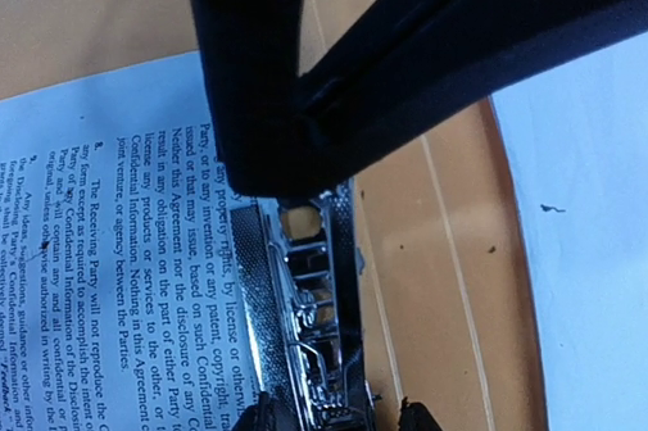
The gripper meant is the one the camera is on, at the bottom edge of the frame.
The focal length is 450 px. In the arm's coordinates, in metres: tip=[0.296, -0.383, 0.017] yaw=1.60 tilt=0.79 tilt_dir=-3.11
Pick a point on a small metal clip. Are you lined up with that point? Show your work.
Small metal clip: at (316, 339)
Going straight down, the gripper lands at: (335, 419)
Offset right in the image ≈ -0.004 m
Offset up in the image ≈ 0.020 m
Image right, in the arm's axes = (cos(yaw), sin(yaw)) = (cos(1.60), sin(1.60)) = (-0.029, 1.000)
Image up, in the arm's axes = (-sin(yaw), cos(yaw)) = (-1.000, -0.029)
Move = offset right * image right + offset up * image up = -0.004 * (-0.029, 1.000) + 0.020 * (-1.000, -0.029) = (-0.020, -0.005) m
New position = tip + move = (0.296, -0.383) + (-0.020, -0.005) = (0.276, -0.388) m
Length of the move = sqrt((-0.020)^2 + (-0.005)^2) = 0.021 m
Lined up (within 0.02 m)? 0.021 >= 0.02, so no
